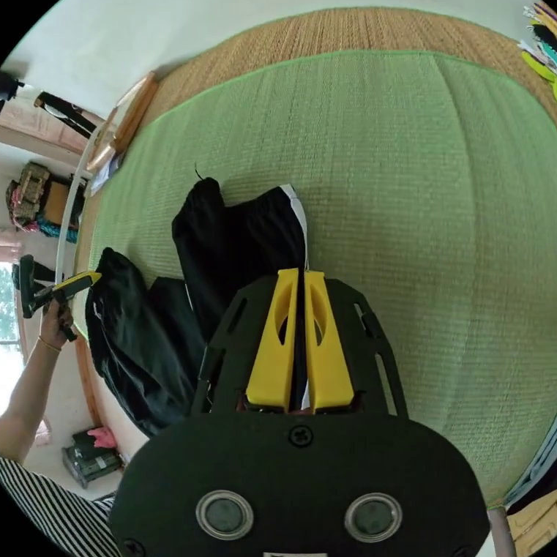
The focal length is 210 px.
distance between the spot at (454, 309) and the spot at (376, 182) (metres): 0.169
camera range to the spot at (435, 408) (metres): 0.167
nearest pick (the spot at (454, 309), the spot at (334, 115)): spot at (454, 309)
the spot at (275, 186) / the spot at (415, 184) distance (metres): 0.180
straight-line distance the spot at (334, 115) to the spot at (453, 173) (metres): 0.181
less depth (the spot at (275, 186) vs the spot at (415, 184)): spot at (415, 184)
